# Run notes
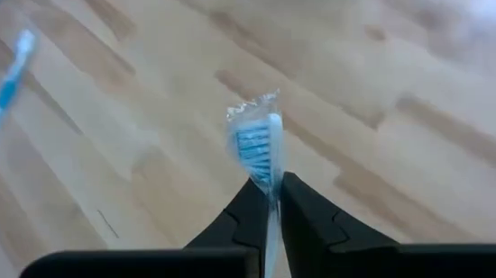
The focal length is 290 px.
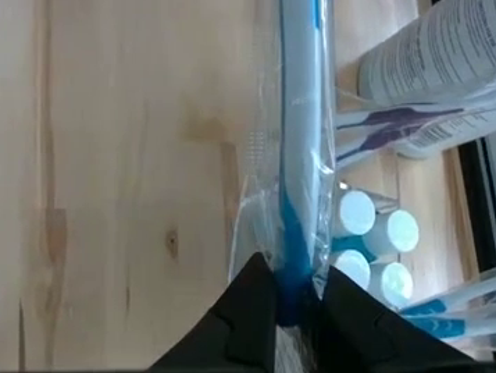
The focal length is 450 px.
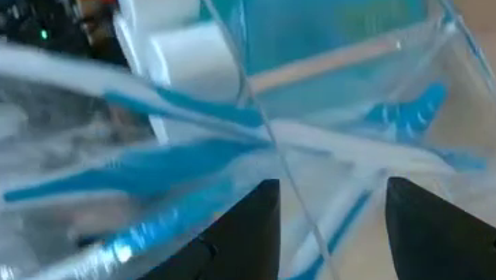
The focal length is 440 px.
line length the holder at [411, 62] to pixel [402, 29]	1.2 centimeters
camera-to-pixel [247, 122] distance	14.8 centimeters
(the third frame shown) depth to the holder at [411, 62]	15.1 centimeters
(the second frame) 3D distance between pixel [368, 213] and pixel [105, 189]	15.0 centimeters
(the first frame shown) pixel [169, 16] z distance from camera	34.4 centimeters
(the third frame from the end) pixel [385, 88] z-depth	25.0 centimeters
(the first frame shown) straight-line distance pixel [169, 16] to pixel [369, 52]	22.7 centimeters
